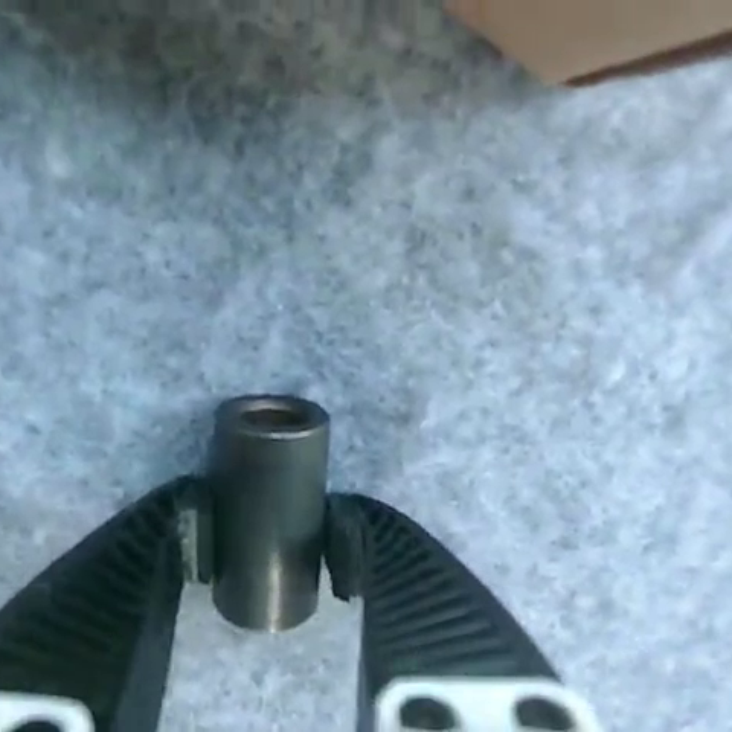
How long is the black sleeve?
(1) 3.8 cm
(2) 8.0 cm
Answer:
1
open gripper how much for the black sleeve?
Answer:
1.8 cm
